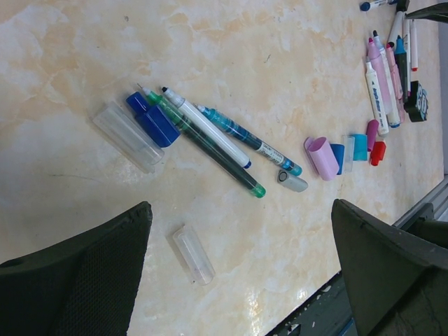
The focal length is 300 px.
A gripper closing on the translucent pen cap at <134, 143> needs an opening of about 1.7 cm.
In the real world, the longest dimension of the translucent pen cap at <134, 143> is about 4.0 cm.
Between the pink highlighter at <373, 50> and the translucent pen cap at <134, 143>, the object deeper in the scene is the pink highlighter.
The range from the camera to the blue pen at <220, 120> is 20.7 cm.
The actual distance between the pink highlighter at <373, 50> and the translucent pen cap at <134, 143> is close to 34.0 cm.
